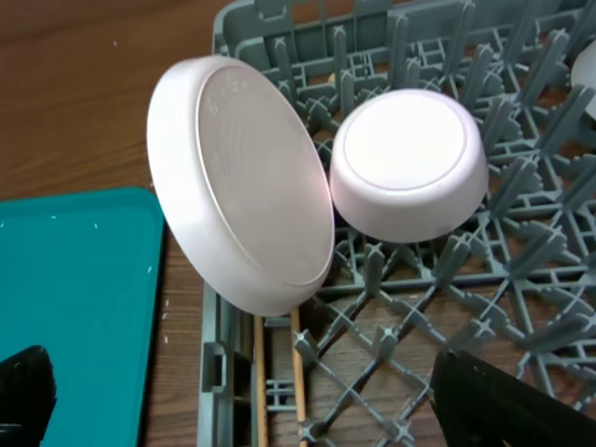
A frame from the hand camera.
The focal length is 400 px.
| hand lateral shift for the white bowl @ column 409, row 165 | 11.0 cm to the right |
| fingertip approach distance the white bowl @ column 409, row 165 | 19.1 cm |
